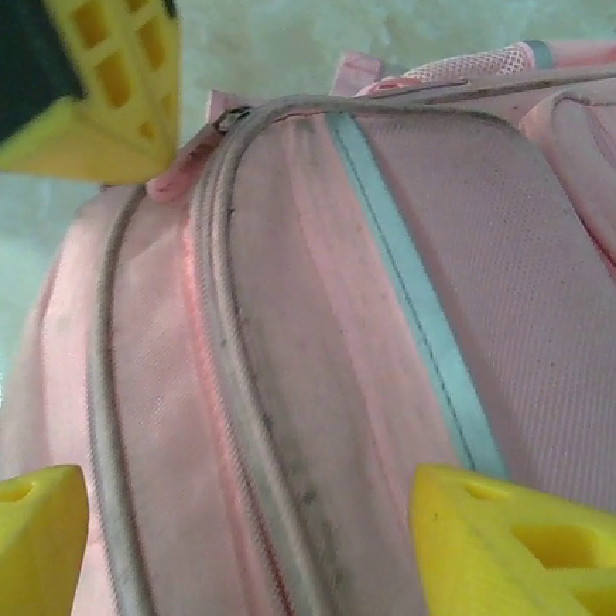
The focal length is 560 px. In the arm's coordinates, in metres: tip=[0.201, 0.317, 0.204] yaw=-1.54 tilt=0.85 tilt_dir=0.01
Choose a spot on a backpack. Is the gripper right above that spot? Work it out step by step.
Backpack: pixel (536, 167)
Going straight down, the gripper lands at: (243, 499)
Error right in the picture ≈ 0.114 m
Error up in the picture ≈ 0.119 m
Picture right, in the arm's axes = (cos(yaw), sin(yaw)) = (cos(-1.54), sin(-1.54)) = (0.031, -1.000)
Picture up, in the arm's axes = (-sin(yaw), cos(yaw)) = (1.000, 0.031)
Move = error right × picture right + error up × picture up = 0.114 × (0.031, -1.000) + 0.119 × (1.000, 0.031) = (0.123, -0.110) m
Target = tip + move = (0.201, 0.317) + (0.123, -0.110) = (0.324, 0.207) m
Distance to move = √(0.123² + (-0.110)²) = 0.165 m
Lined up (within 0.02 m)? 0.165 ≥ 0.02, so no
